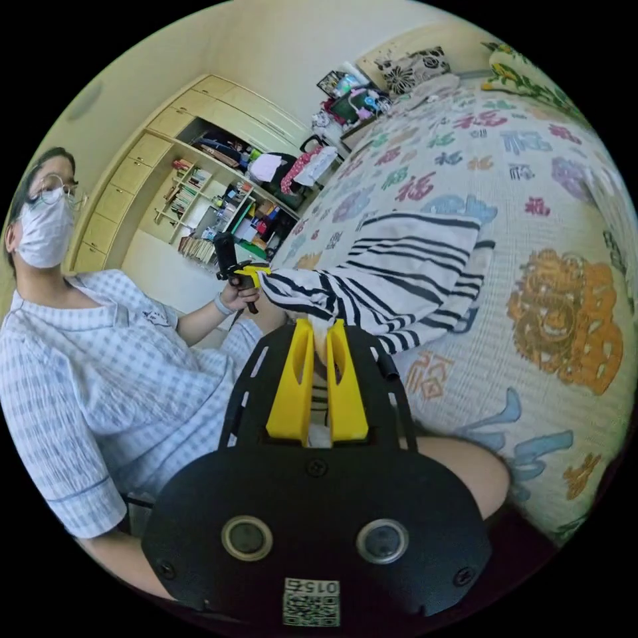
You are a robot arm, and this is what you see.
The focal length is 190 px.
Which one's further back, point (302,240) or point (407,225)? point (302,240)
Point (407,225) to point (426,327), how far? 183 mm
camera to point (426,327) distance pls 201 mm
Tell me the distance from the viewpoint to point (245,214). 1928 mm
